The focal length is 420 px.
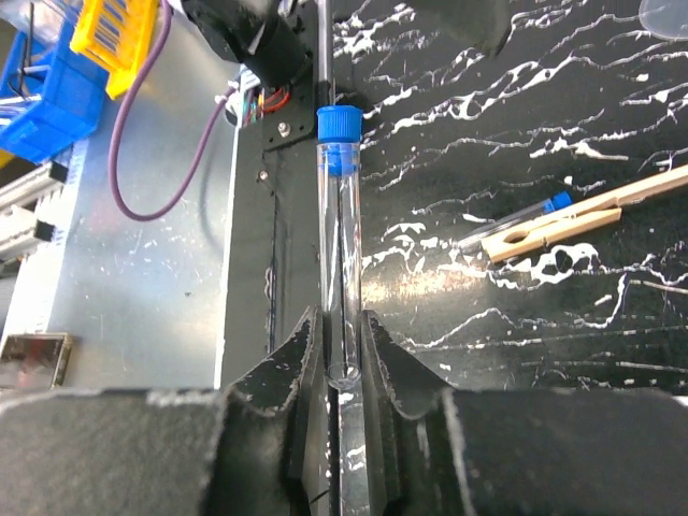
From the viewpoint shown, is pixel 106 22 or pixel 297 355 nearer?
pixel 297 355

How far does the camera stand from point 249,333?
0.402 m

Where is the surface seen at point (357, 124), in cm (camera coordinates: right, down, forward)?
(0.3, -4.0, 12.3)

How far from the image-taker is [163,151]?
0.573 m

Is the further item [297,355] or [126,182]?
[126,182]

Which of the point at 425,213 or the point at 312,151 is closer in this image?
the point at 425,213

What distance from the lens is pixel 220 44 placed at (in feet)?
1.299

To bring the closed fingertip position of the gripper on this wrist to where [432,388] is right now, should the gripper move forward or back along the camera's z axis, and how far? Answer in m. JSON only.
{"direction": "back", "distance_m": 0.071}

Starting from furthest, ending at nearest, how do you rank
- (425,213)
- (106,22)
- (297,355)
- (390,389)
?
(106,22) → (425,213) → (297,355) → (390,389)

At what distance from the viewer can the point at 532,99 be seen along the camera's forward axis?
337mm

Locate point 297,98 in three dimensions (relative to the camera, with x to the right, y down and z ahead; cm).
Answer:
(-5.6, -18.0, 45.9)

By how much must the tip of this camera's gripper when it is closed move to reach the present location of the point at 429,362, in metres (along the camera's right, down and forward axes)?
(0.063, 0.056, 0.166)

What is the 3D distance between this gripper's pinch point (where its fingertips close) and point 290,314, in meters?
0.244

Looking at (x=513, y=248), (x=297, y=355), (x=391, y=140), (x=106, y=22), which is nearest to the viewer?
(x=297, y=355)

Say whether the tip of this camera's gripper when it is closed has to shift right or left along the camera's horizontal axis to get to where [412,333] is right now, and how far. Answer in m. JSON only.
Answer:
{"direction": "right", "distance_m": 0.052}

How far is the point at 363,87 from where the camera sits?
0.430 m

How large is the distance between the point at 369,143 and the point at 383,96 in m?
0.053

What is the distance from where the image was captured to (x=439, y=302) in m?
0.325

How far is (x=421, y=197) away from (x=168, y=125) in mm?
413

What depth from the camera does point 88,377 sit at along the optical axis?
1.651 feet

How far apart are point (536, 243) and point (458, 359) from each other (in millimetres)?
99

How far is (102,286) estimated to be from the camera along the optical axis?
0.546m

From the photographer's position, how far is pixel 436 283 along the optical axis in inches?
13.01

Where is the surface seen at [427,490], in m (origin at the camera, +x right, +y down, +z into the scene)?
(0.008, 0.024, 0.043)

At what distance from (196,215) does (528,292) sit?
373mm

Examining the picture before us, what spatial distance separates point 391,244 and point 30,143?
0.680 m

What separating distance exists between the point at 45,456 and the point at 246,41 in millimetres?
431
